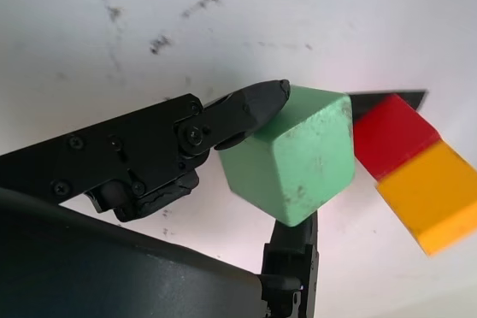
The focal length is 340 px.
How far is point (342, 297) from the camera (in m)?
0.497
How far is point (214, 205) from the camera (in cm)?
25.6
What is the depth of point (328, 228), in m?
0.336
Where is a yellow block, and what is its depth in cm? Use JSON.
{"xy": [442, 200], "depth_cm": 19.0}
